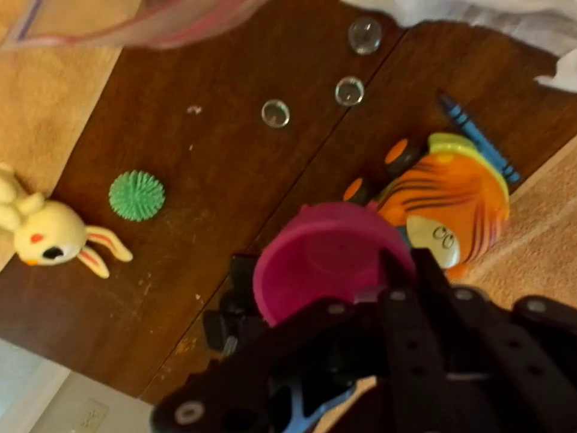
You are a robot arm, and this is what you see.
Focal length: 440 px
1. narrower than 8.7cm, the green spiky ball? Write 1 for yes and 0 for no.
1
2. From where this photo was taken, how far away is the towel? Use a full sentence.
The distance from the camera to the towel comes out to 33cm.
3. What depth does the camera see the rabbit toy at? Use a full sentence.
The rabbit toy sits 35cm from the camera.
